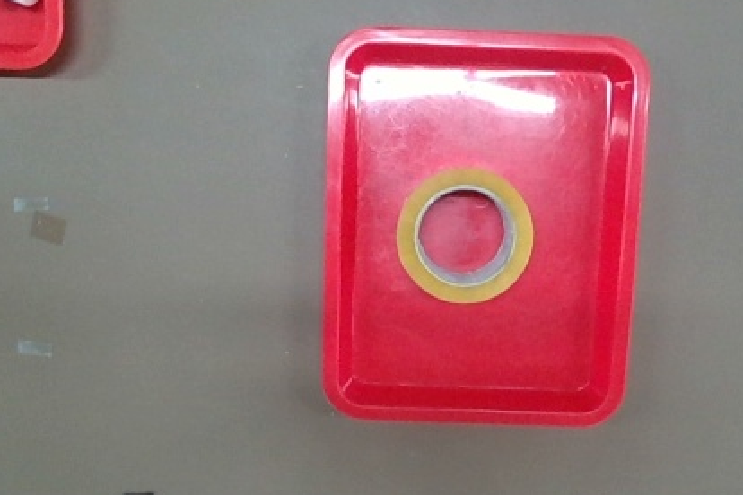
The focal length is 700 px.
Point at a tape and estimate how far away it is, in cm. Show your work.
Position in the image: (463, 287)
Edges: (397, 236), (533, 236)
Size in the image = 533 - 397 = 136 px
Physical size ~ 11.7 cm
Depth = focal length * physical size / size in the image = 700 * 11.7 / 136 = 60.2 cm
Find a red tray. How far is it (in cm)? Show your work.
Position in the image: (530, 117)
Edges: (477, 421), (491, 32)
Size in the image = sqrt((491 - 477)**2 + (421 - 32)**2) = 389 px
Physical size ~ 33.0 cm
Depth = focal length * physical size / size in the image = 700 * 33.0 / 389 = 59.4 cm
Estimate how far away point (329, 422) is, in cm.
63.9
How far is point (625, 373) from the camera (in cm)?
60.2
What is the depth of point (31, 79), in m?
0.594
